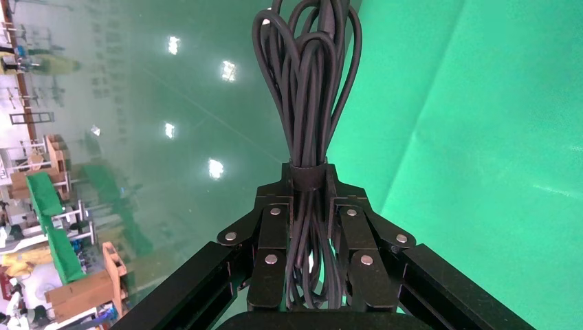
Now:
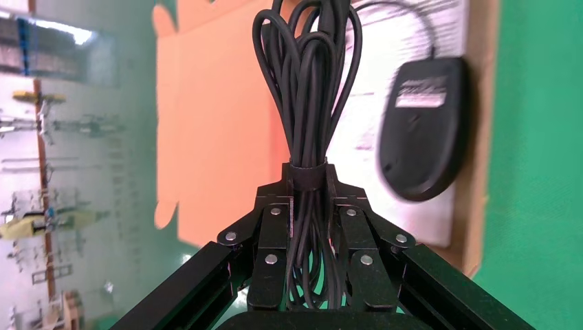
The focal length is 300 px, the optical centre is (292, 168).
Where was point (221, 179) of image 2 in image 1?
out of view
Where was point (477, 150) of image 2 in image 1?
out of view
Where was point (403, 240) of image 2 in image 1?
on the gripper
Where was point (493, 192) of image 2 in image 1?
out of view
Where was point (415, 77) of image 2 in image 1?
out of view
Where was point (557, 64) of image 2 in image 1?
out of view
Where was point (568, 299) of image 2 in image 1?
out of view
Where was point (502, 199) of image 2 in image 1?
out of view
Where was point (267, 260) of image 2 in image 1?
on the gripper
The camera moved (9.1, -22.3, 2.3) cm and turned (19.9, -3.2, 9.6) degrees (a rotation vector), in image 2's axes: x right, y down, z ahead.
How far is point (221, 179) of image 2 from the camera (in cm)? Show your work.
Match in image 1: out of view, so can't triangulate
Depth by eye: about 36.6 cm
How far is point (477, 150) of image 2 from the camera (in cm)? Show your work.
Match in image 1: out of view, so can't triangulate
Depth by eye: about 20.3 cm
